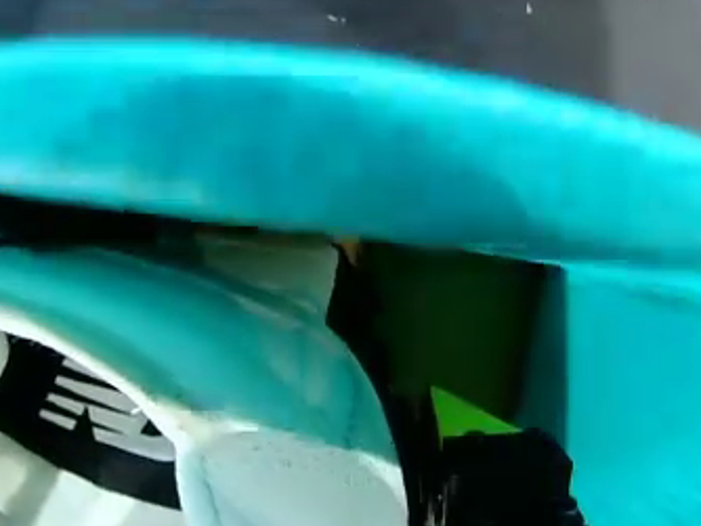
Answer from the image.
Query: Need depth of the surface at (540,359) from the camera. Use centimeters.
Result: The surface at (540,359) sits about 14.9 centimeters away.
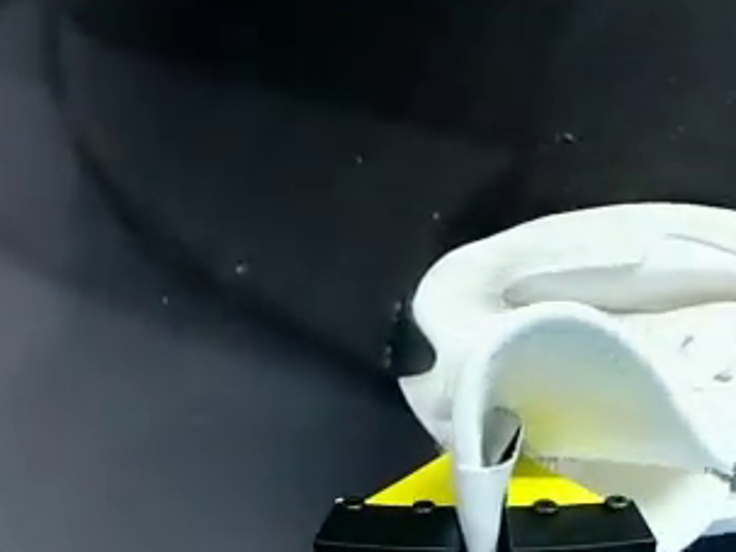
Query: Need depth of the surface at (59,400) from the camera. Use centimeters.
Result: The surface at (59,400) sits about 25.3 centimeters away.
